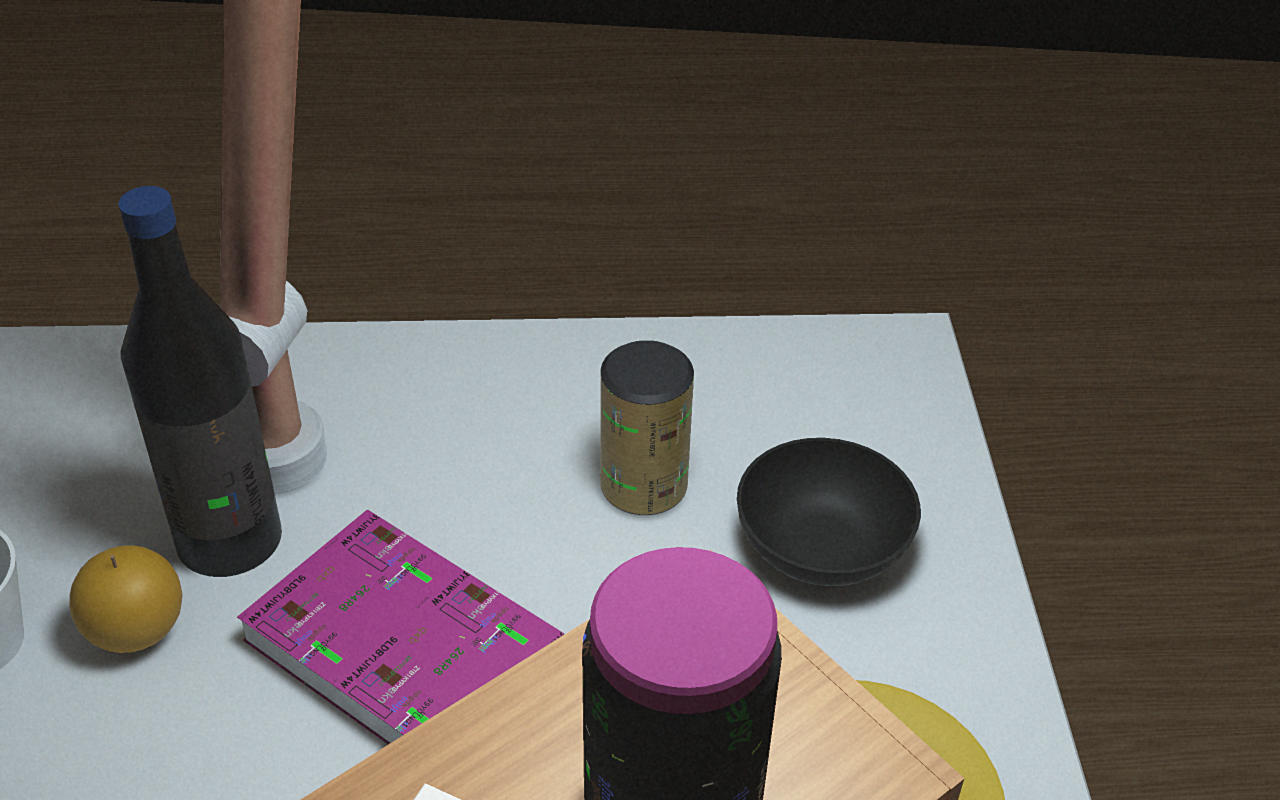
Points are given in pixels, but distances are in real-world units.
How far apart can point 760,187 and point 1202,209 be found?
32.67 inches

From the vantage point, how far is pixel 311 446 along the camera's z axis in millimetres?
1142

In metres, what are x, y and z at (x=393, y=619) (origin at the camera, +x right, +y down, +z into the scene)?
(-0.166, 0.148, 1.034)

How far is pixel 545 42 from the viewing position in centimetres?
327.7

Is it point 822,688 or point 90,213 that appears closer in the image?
point 822,688

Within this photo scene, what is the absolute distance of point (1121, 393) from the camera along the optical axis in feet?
8.23

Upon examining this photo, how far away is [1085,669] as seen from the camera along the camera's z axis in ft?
6.90

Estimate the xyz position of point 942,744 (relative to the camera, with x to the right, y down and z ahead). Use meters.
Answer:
(0.194, 0.221, 0.986)

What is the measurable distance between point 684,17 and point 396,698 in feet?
8.35

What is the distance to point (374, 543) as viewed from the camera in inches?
42.62

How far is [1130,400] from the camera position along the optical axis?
2.50 m

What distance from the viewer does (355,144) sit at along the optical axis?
9.801ft

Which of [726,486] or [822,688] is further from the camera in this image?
[726,486]

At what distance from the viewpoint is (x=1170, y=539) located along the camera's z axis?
227.8 centimetres

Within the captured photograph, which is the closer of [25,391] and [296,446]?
[296,446]

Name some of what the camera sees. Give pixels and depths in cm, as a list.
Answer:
- jar (679, 680): 54.5 cm
- book (390, 628): 102.8 cm

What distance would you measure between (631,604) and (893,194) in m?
2.42

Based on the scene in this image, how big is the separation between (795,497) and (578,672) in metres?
0.47
